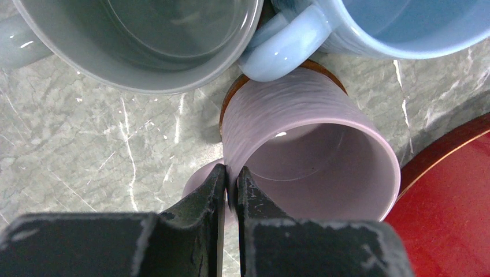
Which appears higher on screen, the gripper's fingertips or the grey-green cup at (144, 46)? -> The grey-green cup at (144, 46) is higher in the photo.
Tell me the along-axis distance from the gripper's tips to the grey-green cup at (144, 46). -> Around 7.5 centimeters to go.
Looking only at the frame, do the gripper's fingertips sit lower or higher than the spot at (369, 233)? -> In the frame, the gripper's fingertips appear higher than the spot at (369, 233).
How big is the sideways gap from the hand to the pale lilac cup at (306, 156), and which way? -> 5.6 centimeters to the right or so.
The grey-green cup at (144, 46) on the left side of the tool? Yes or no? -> yes
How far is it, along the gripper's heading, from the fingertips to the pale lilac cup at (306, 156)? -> The pale lilac cup at (306, 156) is 3.8 centimeters ahead.
